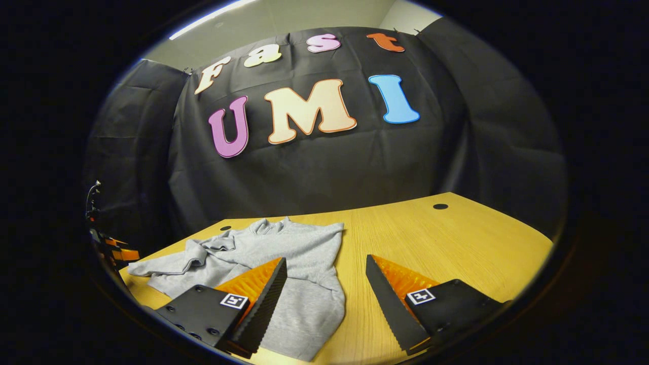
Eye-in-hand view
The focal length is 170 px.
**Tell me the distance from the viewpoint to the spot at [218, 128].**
roughly 67.1 centimeters

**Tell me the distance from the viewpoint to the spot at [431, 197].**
roughly 61.0 centimeters

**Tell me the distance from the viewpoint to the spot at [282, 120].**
roughly 65.5 centimeters

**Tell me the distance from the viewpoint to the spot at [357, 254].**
roughly 33.9 centimeters

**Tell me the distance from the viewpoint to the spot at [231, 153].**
roughly 69.5 centimeters

